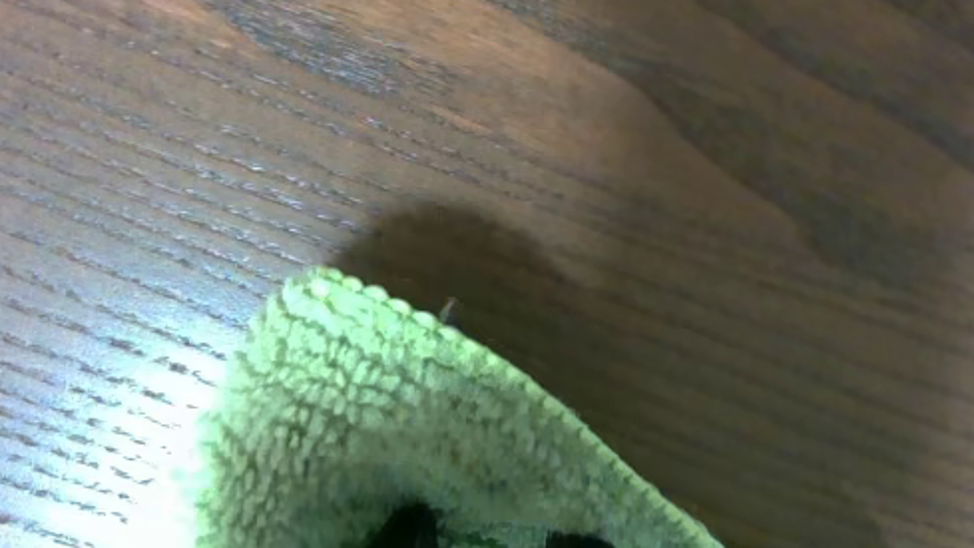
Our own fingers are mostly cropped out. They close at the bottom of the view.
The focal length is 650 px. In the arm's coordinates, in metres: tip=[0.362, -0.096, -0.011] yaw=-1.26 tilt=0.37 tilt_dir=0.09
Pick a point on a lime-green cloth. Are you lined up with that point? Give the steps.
Lime-green cloth: pixel (371, 417)
Going straight down, the gripper lands at: (478, 535)
Gap right in the picture ≈ -0.015 m
Gap up in the picture ≈ 0.018 m
Picture right, in the arm's axes = (cos(yaw), sin(yaw)) = (cos(-1.26), sin(-1.26)) = (0.306, -0.952)
Picture up, in the arm's axes = (-sin(yaw), cos(yaw)) = (0.952, 0.306)
Move = gap right × picture right + gap up × picture up = -0.015 × (0.306, -0.952) + 0.018 × (0.952, 0.306) = (0.013, 0.020) m
New position = tip + move = (0.362, -0.096) + (0.013, 0.020) = (0.375, -0.076) m
Length of the move = √(0.013² + 0.020²) = 0.024 m
Lined up (within 0.02 m)? 0.024 ≥ 0.02, so no
